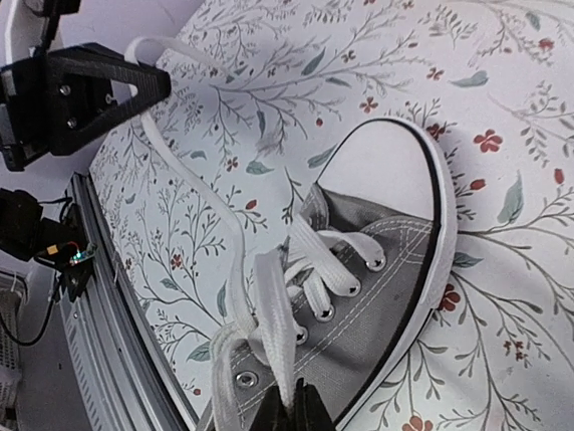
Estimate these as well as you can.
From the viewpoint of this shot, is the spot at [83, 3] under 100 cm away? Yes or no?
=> yes
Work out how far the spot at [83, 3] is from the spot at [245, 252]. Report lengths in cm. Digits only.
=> 57.3
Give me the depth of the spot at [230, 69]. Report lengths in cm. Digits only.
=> 37.1
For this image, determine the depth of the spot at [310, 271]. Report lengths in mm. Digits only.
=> 154
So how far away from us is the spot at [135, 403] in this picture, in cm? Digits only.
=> 27.2
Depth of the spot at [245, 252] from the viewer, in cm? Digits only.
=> 25.7
